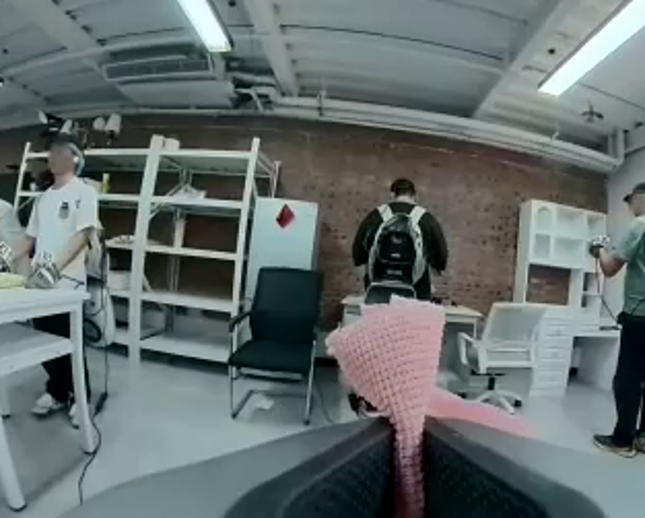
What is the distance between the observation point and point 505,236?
8.983ft

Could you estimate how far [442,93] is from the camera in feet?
8.77

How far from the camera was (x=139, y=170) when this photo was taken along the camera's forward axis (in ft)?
10.64

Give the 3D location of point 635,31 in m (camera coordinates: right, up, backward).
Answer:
(1.614, 1.307, -0.931)

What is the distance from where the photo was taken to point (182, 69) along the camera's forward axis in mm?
2526

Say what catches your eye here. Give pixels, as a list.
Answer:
- pink knitted cloth (392,372)

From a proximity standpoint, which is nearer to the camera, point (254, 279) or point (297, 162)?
point (254, 279)

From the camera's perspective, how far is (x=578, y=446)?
1314mm

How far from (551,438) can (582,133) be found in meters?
3.15

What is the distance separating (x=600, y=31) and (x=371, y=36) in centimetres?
161.5

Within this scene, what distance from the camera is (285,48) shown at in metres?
2.37

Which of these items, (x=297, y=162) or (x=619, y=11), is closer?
(x=619, y=11)

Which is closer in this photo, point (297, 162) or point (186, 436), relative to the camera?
point (186, 436)

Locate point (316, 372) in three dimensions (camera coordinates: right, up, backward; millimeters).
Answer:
(-79, -1006, -2727)

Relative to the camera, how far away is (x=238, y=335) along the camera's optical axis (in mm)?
2500

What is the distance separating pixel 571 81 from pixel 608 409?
8.594 feet

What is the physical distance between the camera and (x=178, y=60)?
97.75 inches

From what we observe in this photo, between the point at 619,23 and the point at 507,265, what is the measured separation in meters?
2.27
